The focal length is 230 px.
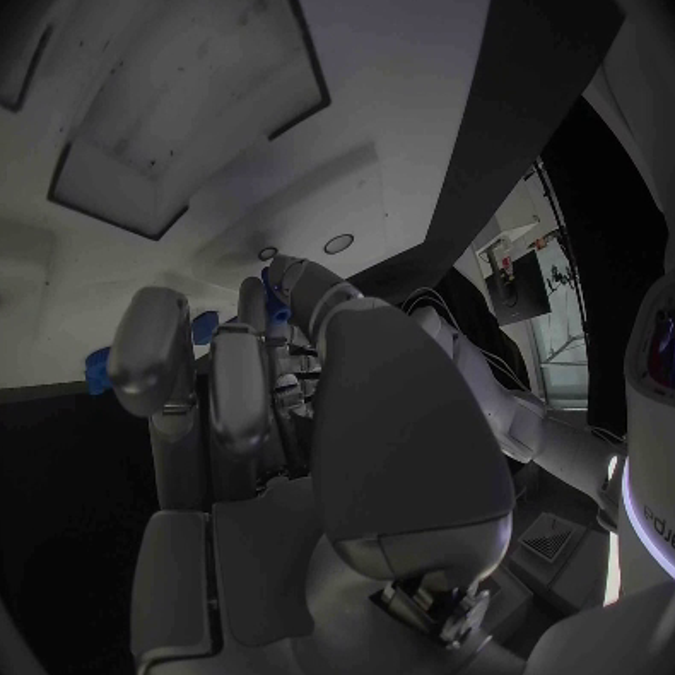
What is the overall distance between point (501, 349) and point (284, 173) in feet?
5.252

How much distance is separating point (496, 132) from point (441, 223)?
0.111m

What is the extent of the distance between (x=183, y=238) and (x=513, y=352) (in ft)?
5.620

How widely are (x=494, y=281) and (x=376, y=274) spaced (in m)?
1.766

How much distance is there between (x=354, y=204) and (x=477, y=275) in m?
1.703

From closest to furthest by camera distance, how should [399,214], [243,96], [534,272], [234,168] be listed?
[243,96], [234,168], [399,214], [534,272]

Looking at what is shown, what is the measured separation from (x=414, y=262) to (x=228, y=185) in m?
0.276

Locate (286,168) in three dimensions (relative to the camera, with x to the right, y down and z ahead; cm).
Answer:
(-2.1, -5.7, 8.5)

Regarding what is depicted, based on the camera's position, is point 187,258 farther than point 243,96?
Yes

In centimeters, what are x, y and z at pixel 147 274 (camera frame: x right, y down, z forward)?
(-10.5, -2.9, 10.0)

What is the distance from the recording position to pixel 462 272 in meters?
1.433

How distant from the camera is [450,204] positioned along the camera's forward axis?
174mm

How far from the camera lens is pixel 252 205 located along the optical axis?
0.096m

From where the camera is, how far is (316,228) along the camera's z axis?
0.129m

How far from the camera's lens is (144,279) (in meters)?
0.101

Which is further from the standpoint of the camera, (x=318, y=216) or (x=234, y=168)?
(x=318, y=216)

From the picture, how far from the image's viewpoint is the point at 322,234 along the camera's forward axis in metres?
0.140

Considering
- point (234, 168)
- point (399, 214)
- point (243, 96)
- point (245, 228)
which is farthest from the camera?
point (399, 214)

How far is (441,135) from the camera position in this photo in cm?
9.4

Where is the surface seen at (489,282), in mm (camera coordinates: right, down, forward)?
(1243, -357, 1628)

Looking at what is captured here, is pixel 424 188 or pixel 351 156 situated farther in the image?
pixel 424 188

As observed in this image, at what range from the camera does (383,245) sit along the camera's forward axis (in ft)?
0.652

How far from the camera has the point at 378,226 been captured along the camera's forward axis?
15.8cm
